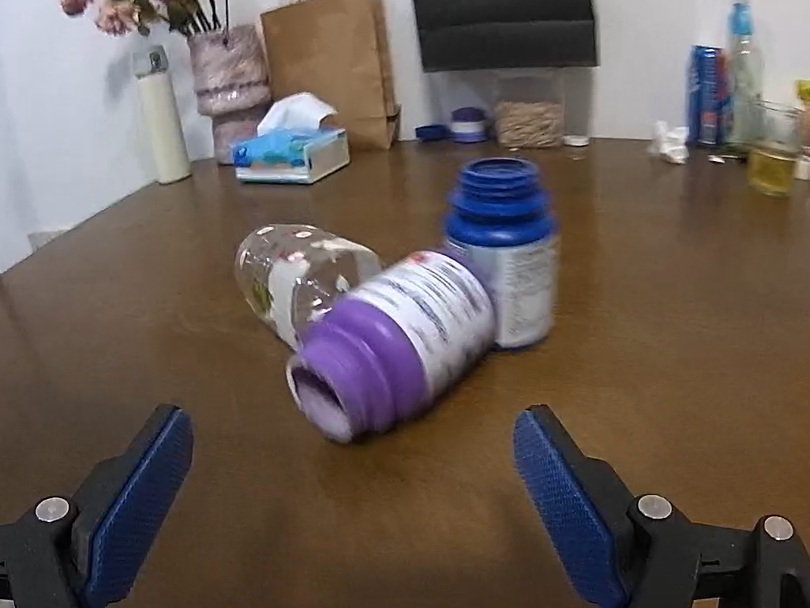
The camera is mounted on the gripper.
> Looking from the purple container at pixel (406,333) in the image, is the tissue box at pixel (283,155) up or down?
up
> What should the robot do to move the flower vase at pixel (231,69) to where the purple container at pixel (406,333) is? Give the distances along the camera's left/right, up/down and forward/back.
right: 219 mm, down: 360 mm and back: 522 mm
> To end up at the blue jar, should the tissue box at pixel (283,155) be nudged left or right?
right
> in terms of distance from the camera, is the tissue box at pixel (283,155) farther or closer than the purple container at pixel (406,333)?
farther
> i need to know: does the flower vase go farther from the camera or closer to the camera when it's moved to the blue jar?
closer
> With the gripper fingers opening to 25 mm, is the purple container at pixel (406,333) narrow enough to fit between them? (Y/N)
N
